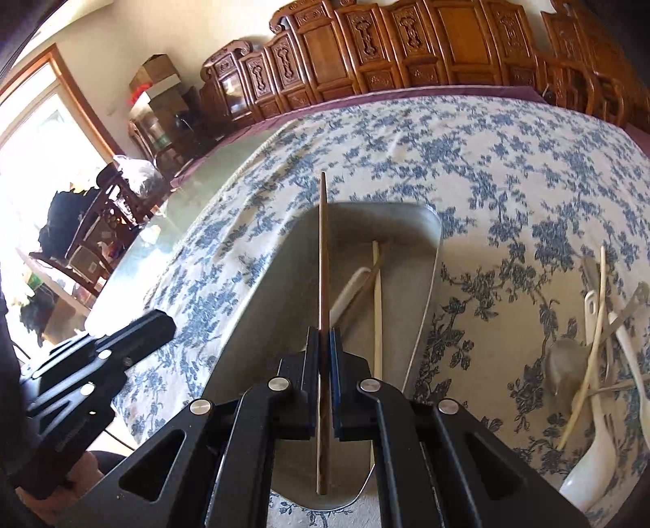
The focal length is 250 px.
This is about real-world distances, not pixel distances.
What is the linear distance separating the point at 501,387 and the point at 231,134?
73.98 inches

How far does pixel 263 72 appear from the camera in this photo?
3.621ft

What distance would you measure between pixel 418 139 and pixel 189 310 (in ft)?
1.354

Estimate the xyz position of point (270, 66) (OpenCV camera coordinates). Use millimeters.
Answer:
(-310, -1206, 1060)

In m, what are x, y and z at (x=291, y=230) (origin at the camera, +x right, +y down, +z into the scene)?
(-0.027, -0.036, 0.207)

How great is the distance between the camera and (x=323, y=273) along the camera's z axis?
14.1 centimetres

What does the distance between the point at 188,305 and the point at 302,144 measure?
379 millimetres

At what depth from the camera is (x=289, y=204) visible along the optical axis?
337 millimetres

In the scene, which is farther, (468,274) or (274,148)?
(274,148)

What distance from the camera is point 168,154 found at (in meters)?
1.319

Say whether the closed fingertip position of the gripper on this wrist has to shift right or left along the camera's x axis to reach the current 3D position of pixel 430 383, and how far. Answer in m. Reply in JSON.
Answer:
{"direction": "right", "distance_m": 0.071}

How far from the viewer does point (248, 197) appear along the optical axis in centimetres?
40.4

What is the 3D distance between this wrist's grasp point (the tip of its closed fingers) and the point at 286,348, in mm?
86

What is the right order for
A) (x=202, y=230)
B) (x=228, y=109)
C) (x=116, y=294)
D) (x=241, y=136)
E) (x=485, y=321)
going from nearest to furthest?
(x=485, y=321), (x=202, y=230), (x=116, y=294), (x=241, y=136), (x=228, y=109)

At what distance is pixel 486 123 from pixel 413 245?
0.327m

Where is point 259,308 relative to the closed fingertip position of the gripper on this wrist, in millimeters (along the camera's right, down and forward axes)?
(-49, -11, 55)

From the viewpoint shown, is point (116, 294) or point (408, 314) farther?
point (116, 294)

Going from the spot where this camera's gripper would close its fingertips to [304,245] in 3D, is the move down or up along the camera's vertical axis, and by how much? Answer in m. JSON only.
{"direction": "up", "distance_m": 0.062}

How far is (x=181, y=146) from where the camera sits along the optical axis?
4.502 ft

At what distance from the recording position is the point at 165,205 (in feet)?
2.151

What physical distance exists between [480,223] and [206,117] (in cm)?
203.1

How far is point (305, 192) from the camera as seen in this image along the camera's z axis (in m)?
0.341

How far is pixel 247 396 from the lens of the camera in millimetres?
71

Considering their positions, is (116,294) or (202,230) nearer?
(202,230)

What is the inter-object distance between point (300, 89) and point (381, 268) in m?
1.371

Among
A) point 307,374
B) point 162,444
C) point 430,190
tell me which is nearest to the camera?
point 162,444

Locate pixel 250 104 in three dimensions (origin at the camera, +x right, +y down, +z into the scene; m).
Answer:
(-0.473, -1.096, 1.298)
